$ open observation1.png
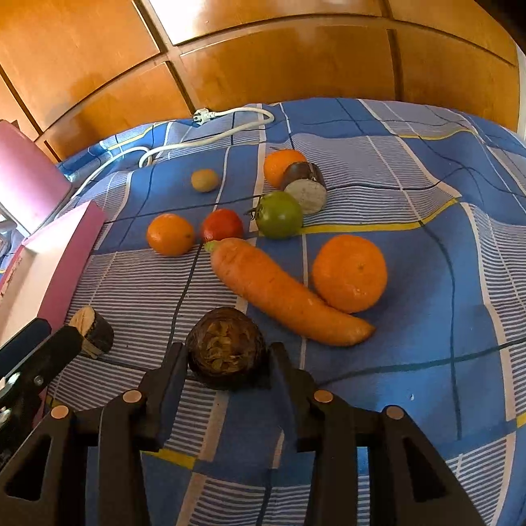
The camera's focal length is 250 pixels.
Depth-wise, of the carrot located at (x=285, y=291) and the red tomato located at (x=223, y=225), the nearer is the carrot.
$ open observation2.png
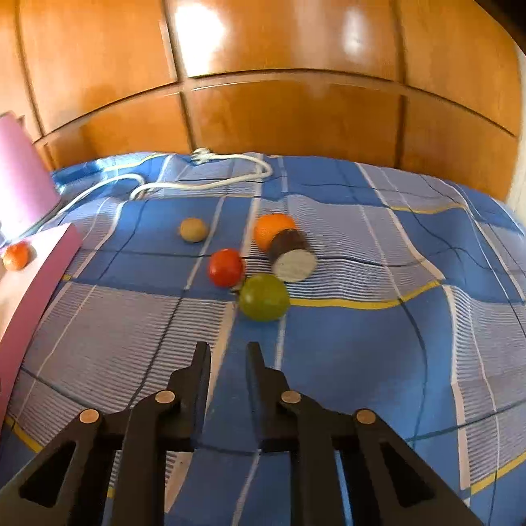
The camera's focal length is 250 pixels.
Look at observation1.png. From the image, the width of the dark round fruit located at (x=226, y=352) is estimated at 0.04 m.
